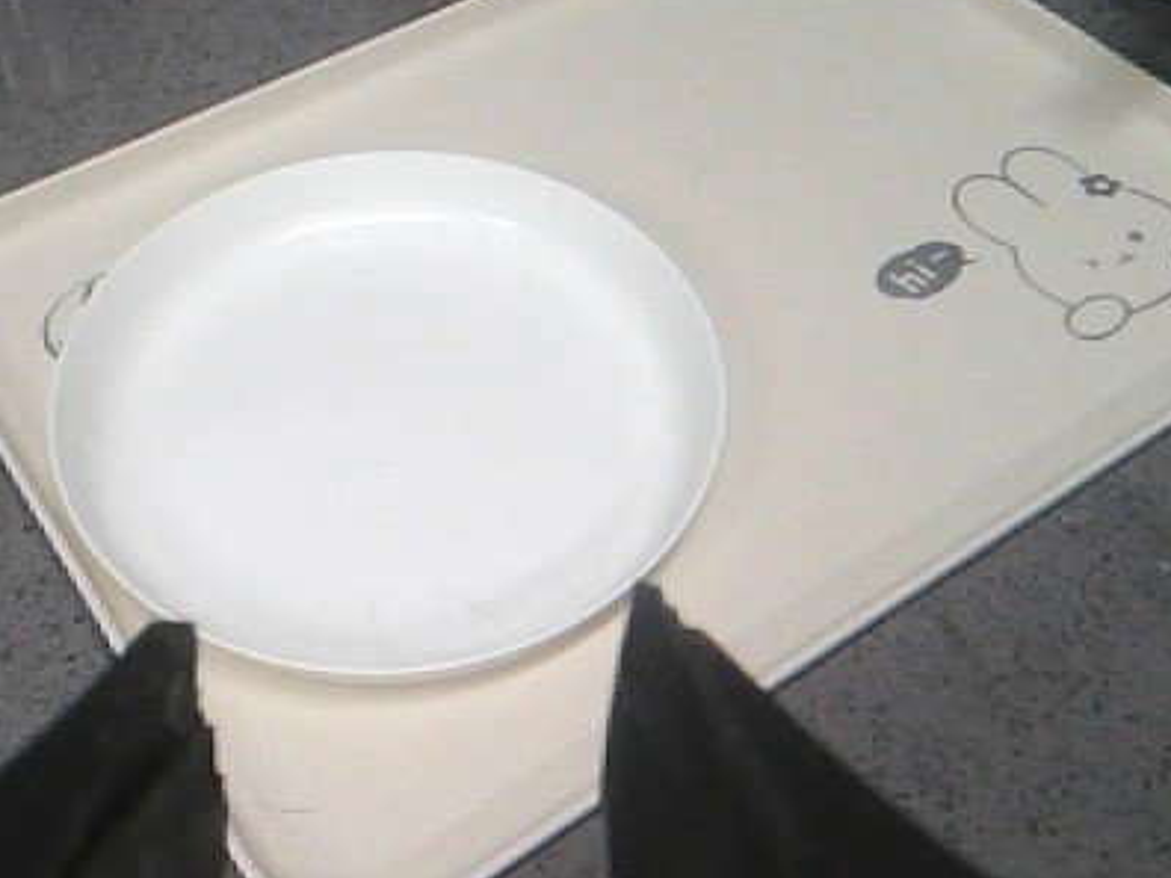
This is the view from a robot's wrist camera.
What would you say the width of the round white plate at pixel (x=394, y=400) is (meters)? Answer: 0.181 m
